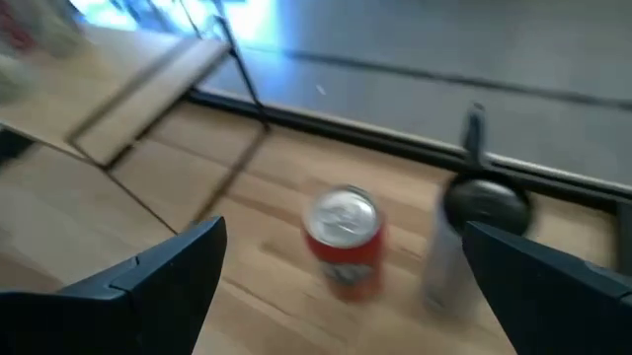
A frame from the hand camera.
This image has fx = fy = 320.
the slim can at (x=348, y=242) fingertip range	12.1 cm
